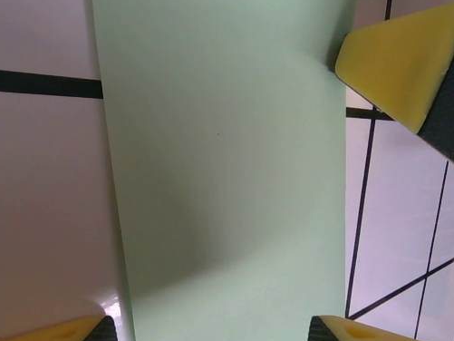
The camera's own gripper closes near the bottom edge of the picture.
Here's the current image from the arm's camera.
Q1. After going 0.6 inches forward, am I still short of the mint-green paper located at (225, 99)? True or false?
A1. true

